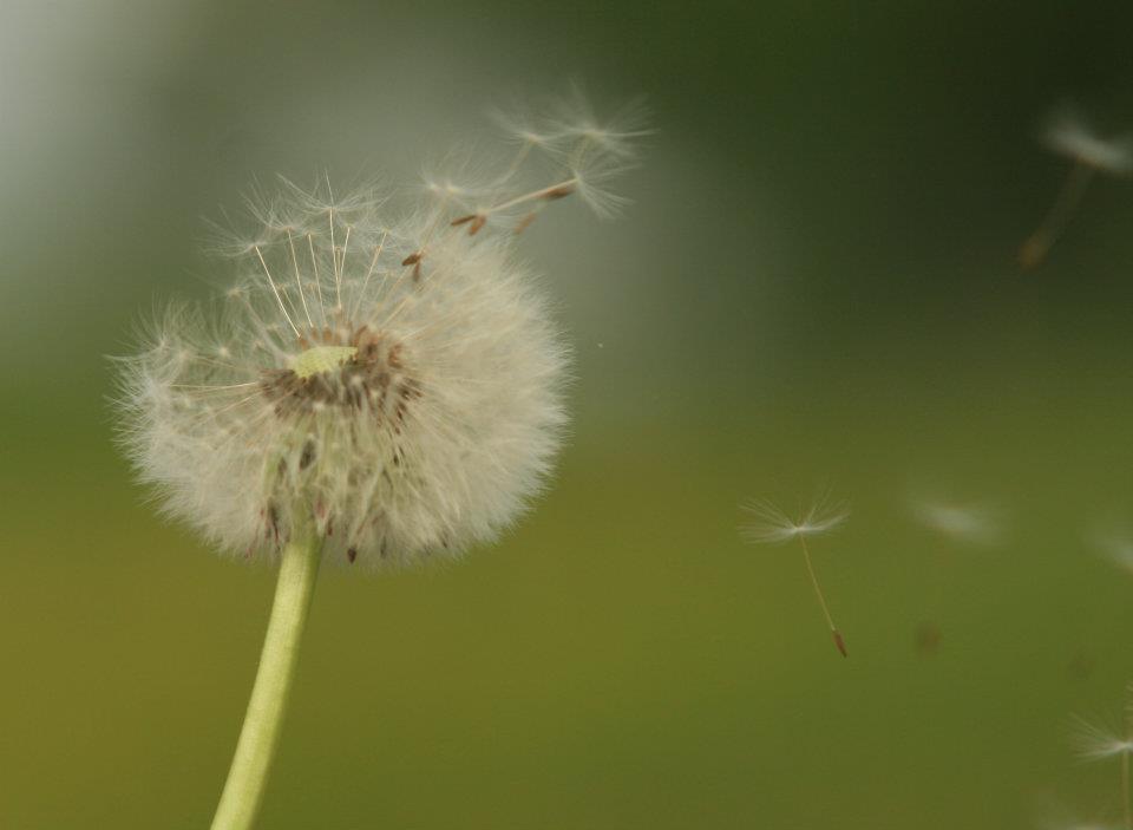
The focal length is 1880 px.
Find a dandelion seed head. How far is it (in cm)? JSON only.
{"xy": [369, 361], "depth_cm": 15.7}
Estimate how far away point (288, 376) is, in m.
0.157
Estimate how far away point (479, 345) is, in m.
0.165
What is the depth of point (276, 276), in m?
0.170
